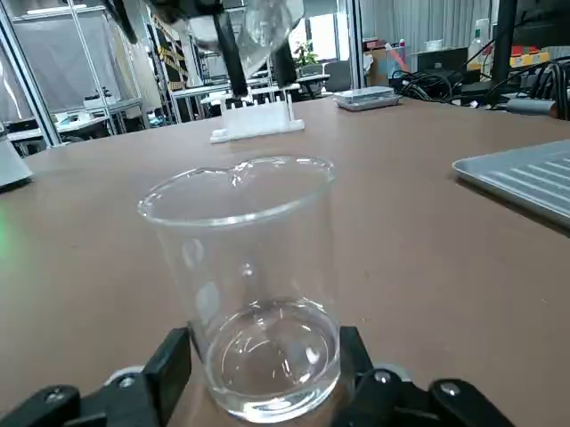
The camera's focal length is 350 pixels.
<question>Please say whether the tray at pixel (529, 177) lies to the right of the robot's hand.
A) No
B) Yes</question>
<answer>B) Yes</answer>
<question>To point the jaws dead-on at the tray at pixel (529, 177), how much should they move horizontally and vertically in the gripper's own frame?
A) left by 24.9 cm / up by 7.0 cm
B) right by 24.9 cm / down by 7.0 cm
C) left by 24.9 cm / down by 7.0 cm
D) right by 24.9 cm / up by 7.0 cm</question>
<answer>D) right by 24.9 cm / up by 7.0 cm</answer>
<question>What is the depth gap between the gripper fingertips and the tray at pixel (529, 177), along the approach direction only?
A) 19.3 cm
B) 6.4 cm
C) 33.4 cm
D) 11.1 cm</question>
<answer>A) 19.3 cm</answer>
